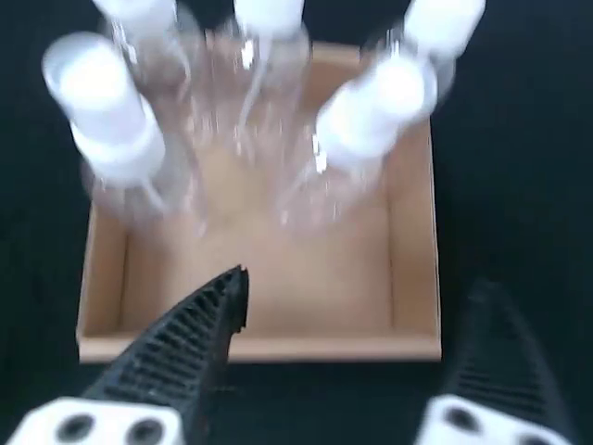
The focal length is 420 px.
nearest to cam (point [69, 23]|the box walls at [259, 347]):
The box walls at [259, 347].
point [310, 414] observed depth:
22.0 cm.
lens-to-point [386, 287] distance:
23.4 cm.
